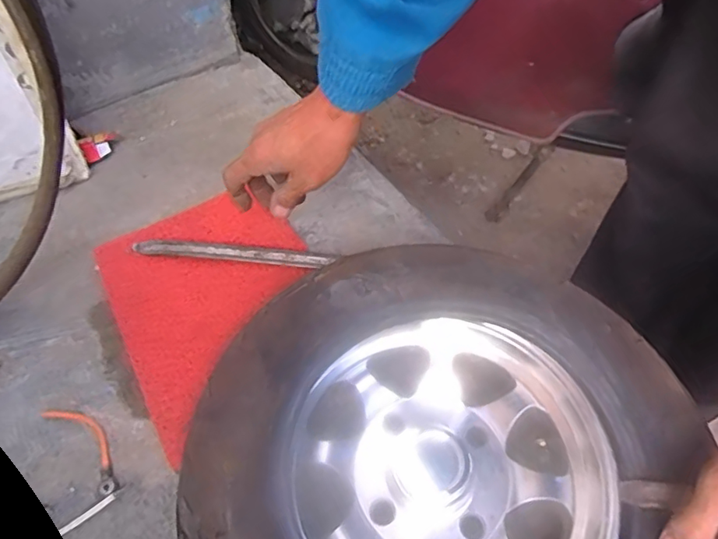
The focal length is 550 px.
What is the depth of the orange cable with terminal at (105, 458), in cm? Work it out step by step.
Opposite edges: (54, 409), (115, 491)
Physical span ≈ 9.4 cm
Span in pixels = sqrt((115 - 54)^2 + (491 - 409)^2) = 102 px
Distance from the camera = focal length * physical span / span in pixels = 550 * 9.4 / 102 = 50.7 cm
